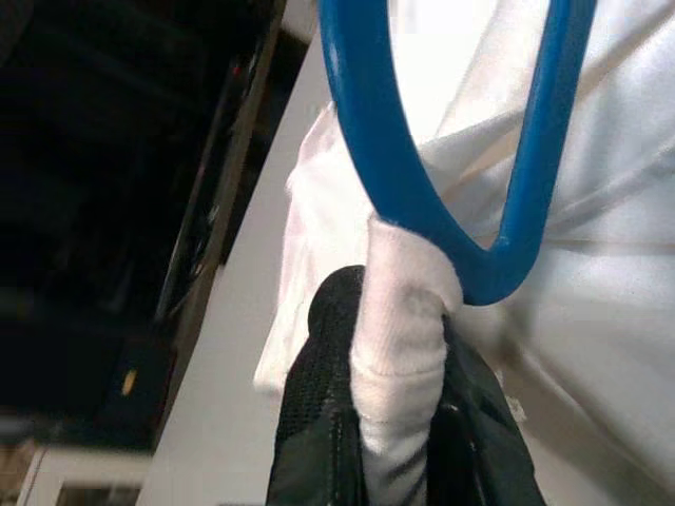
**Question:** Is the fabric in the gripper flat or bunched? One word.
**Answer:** Bunched

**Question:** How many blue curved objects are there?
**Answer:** Just one

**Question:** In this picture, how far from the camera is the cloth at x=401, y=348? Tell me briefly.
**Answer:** The cloth at x=401, y=348 sits about 57 millimeters away.

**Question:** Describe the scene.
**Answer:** A gripper with dark jaws is holding a bunched piece of white or pale pink fabric beside a curved blue plastic piece. More pale fabric lies on a light surface behind it. The left side is dark and blurry.

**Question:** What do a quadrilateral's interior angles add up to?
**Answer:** The interior angles of a quadrilateral add up to 360 degrees.

